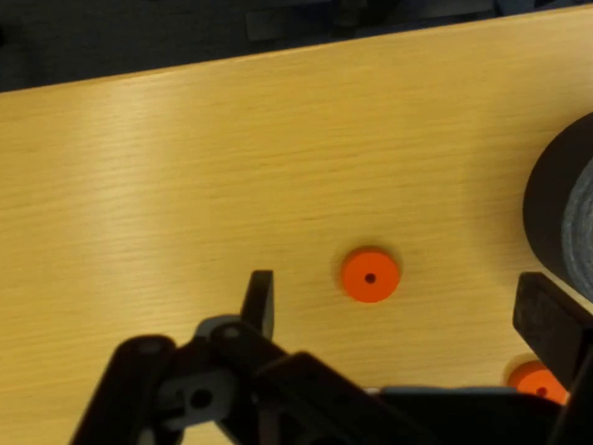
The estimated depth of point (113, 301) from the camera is 31.4 centimetres.
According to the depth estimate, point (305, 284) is 30.4 centimetres from the camera.
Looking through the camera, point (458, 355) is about 31.4 centimetres away.
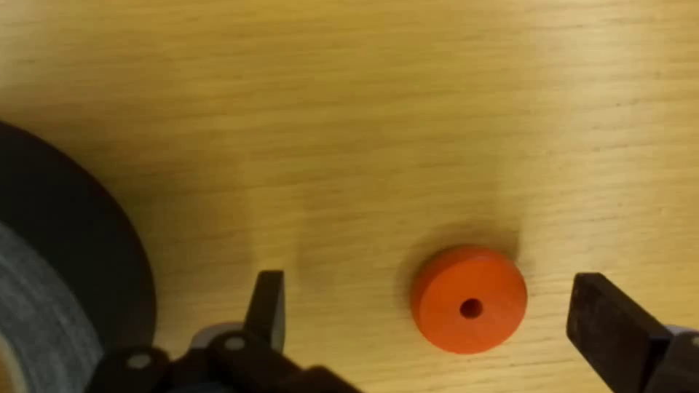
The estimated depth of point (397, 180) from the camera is 16.9 centimetres.
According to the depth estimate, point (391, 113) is 16.2 centimetres from the camera.
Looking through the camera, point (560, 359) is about 19.8 centimetres away.
